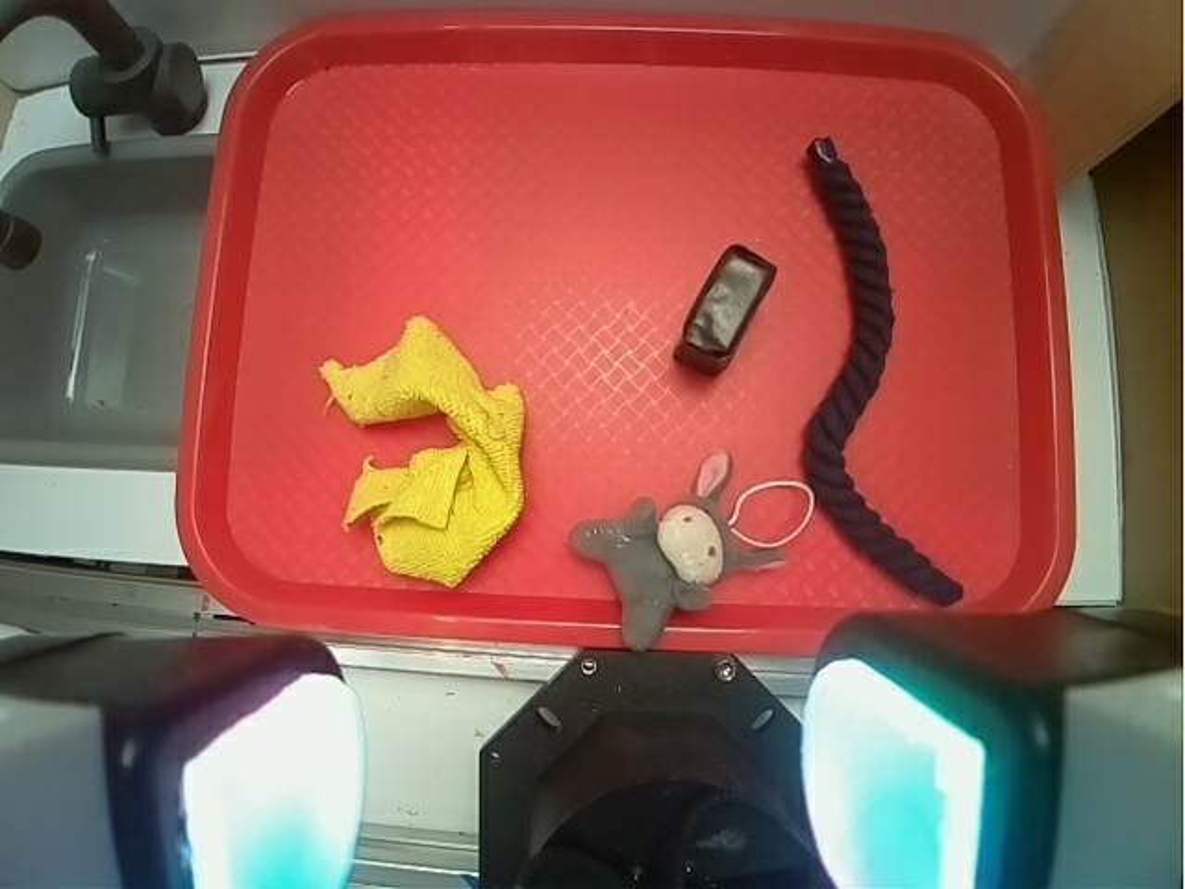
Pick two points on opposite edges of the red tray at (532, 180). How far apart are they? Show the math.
Actual span ~ 42.2 cm
Opposite edges: (193, 329), (1065, 329)
Apparent span = 1065 - 193 = 872 px
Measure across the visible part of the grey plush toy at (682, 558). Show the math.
Actual span ~ 5.2 cm
Opposite edges: (650, 499), (708, 605)
Apparent span = sqrt((708 - 650)**2 + (605 - 499)**2) = 121 px
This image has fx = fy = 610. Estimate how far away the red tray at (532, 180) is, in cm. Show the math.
Depth = focal length * actual span / apparent span = 610 * 42.2 / 872 = 29.5 cm
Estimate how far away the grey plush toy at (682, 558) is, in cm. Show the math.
Depth = focal length * actual span / apparent span = 610 * 5.2 / 121 = 26.2 cm
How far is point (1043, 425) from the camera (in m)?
0.276
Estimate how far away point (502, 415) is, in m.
0.280
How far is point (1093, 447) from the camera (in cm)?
28.9
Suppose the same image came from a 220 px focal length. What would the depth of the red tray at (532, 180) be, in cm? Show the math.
Depth = focal length * actual span / apparent span = 220 * 42.2 / 872 = 10.6 cm
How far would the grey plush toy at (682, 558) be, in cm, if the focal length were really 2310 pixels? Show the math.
Depth = focal length * actual span / apparent span = 2310 * 5.2 / 121 = 99.3 cm
